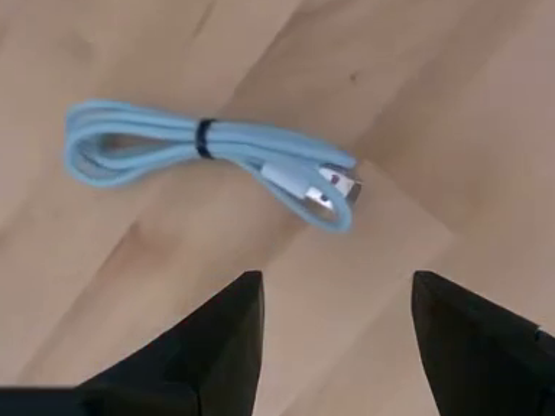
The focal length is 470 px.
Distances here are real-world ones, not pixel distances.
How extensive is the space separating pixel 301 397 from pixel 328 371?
0.01m

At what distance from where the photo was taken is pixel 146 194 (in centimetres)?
18.6

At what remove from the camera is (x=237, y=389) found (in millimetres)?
77

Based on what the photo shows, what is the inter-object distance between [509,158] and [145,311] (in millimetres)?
148

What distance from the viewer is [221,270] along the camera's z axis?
0.18 metres

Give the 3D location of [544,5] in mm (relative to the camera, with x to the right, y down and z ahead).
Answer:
(84, -64, 142)

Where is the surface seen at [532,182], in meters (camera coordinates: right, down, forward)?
(0.083, -0.008, 0.148)

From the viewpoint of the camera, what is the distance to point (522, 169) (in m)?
0.15

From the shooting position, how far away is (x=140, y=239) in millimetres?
189

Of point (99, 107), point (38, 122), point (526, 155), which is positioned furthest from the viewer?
point (38, 122)

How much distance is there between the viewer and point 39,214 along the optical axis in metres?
0.20

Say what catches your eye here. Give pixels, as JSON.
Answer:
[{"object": "light blue cable", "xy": [220, 139]}]

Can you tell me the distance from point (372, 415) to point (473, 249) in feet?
0.23

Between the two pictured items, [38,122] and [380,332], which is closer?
[380,332]

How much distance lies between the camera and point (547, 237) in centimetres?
14.8

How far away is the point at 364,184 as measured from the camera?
0.16 metres

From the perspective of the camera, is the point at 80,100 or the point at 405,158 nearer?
the point at 405,158
